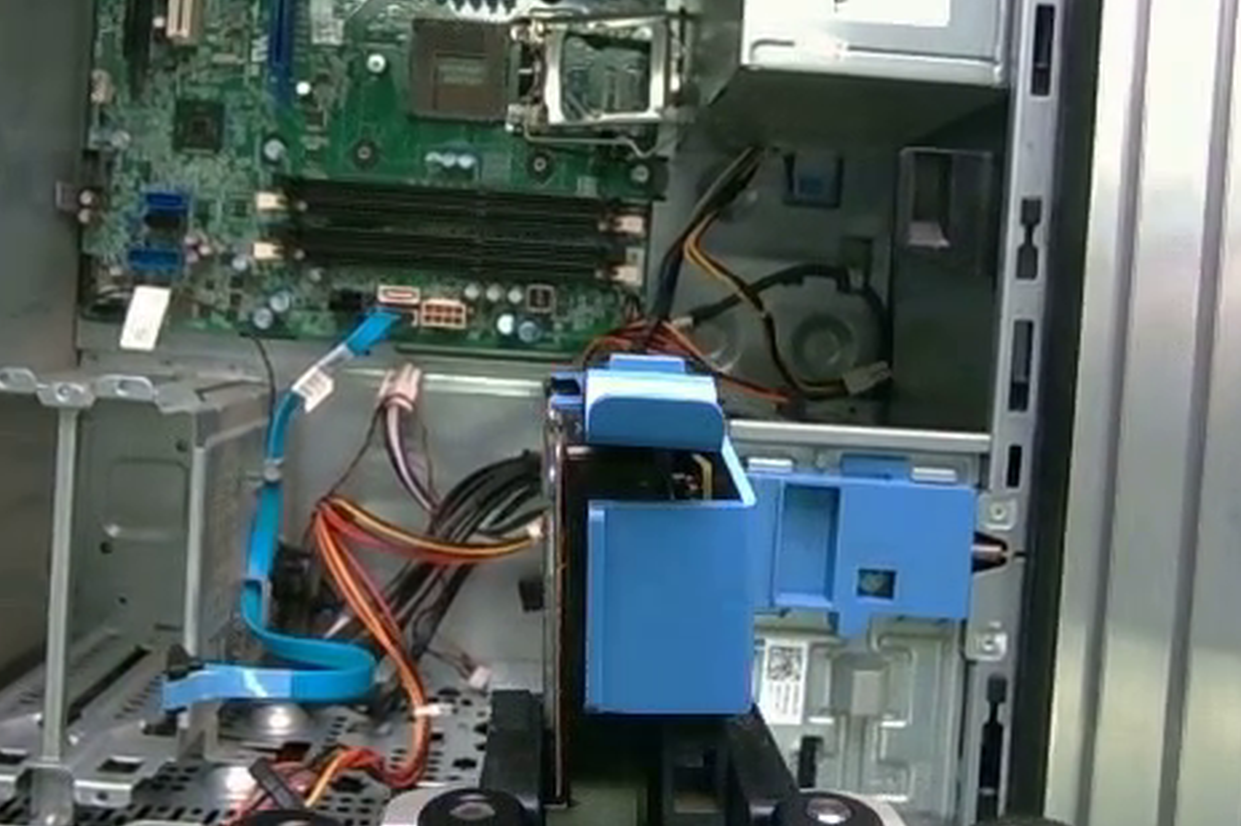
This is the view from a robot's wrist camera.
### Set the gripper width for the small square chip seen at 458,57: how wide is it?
~0.042 m

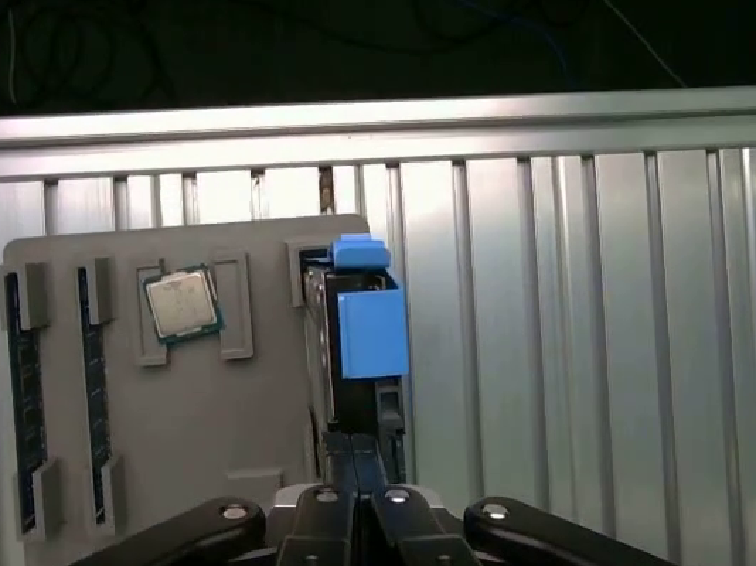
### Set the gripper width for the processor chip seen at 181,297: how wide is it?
~0.034 m

